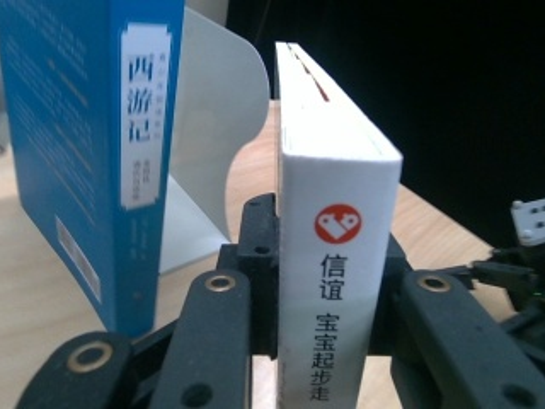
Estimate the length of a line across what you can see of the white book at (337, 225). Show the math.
Real span ≈ 1.8 cm
Opposite edges: (281, 225), (388, 225)
Span in the image = 388 - 281 = 107 px
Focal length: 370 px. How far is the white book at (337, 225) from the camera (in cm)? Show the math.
Distance = focal length * real span / span in the image = 370 * 1.8 / 107 = 6.2 cm
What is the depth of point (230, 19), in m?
1.396
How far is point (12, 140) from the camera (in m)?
0.284
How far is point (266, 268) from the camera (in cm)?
8.0
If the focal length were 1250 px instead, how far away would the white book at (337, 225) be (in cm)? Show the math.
Distance = focal length * real span / span in the image = 1250 * 1.8 / 107 = 21.0 cm
